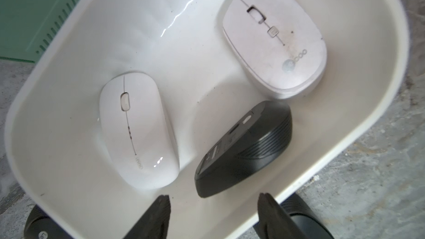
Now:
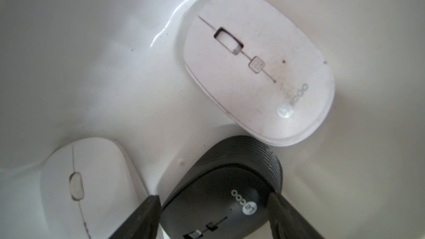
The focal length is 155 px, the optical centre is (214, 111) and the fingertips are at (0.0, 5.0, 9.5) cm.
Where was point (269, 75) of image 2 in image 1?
[280, 39]
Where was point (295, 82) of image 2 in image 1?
[298, 47]
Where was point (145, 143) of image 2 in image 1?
[173, 84]
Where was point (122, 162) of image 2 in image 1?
[157, 92]
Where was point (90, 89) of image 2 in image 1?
[140, 35]
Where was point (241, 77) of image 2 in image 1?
[261, 40]
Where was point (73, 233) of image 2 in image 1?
[120, 133]
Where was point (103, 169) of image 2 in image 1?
[143, 94]
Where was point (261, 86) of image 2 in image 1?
[274, 47]
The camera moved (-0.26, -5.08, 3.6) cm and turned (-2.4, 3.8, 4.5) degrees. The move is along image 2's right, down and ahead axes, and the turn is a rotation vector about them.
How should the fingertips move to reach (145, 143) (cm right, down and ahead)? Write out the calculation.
In image 1: (173, 84)
Lens distortion: small
Without the rotation = (173, 84) rotated by (2.4, -3.8, -4.5) degrees = (159, 80)
Disparity in y = 80 − 143 = -63 px
Pixels from centre = 80 − 111 = -31 px
Depth = (focal length × move down − pixels from centre × move ahead) ÷ disparity = (155 × (-5.08) − (-31) × 3.6) ÷ (-63) = (-787.4 − (-111.6)) ÷ (-63) = -675.8 ÷ (-63) = 10.7 cm
Right of the camera = (x − centre x) × depth ÷ focal length = (145 − 214) × 10.7 ÷ 155 = -4.8 cm
Down from the camera = (y − centre y) × depth ÷ focal length = (143 − 111) × 10.7 ÷ 155 = 2.2 cm
Offset = (right, down, depth) − fingertips = (-4.8, 2.2, 10.7) − (0.0, 5.0, 9.5) = (-4.8, -2.8, 1.2) cm
Is that point where the fingertips would close? no
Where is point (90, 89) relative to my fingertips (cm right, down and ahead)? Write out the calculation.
In image 1: (140, 35)
Lens distortion: small, but non-square pixels can throw off triangulation
Depth ≈ 10.2 cm
Right of the camera = (x − centre x) × depth ÷ focal length = (90 − 214) × 10.2 ÷ 155 = -8.2 cm
Down from the camera = (y − centre y) × depth ÷ focal length = (89 − 111) × 10.2 ÷ 155 = -1.4 cm
Offset = (right, down, depth) − fingertips = (-8.2, -1.4, 10.2) − (0.0, 5.0, 9.5) = (-8.2, -6.4, 0.7) cm
Is that point where the fingertips would close? no
